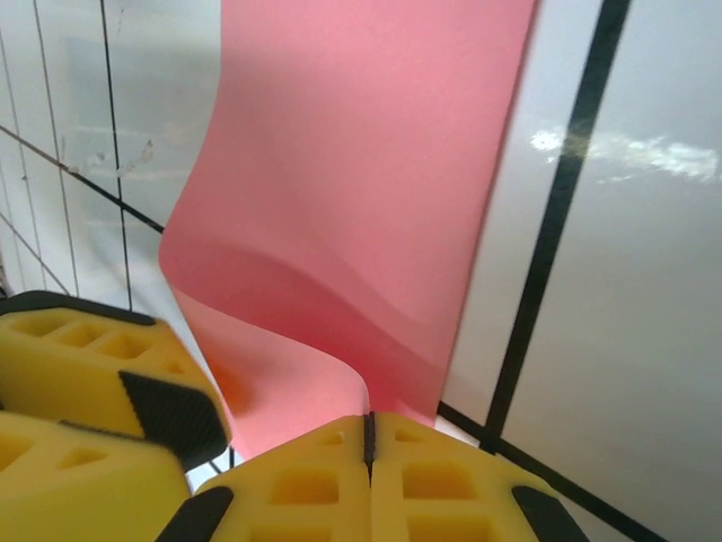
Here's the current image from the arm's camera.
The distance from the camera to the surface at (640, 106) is 0.063 m.
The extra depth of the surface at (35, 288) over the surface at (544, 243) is 0.346 m.
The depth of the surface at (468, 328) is 0.091 m.
